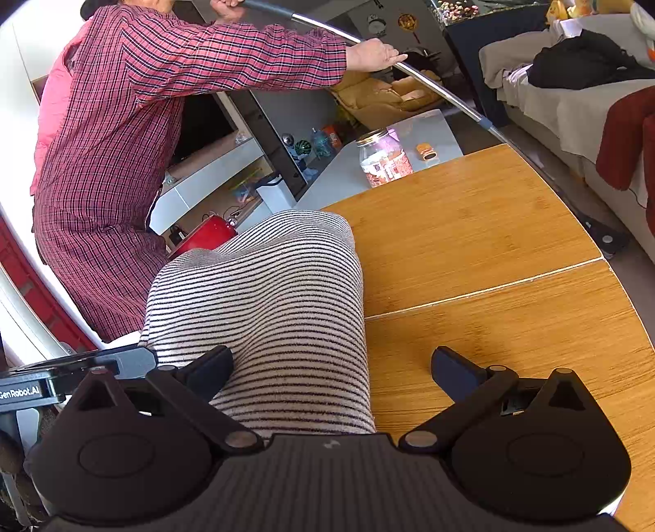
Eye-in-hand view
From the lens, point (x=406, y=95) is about 1.95 m away.
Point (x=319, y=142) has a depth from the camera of 3.92 m.
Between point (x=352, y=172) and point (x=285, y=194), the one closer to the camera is point (x=352, y=172).
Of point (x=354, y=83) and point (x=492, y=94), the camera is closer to point (x=492, y=94).
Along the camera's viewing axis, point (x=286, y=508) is 0.04 m out.
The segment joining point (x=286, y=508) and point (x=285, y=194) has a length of 2.52 m.
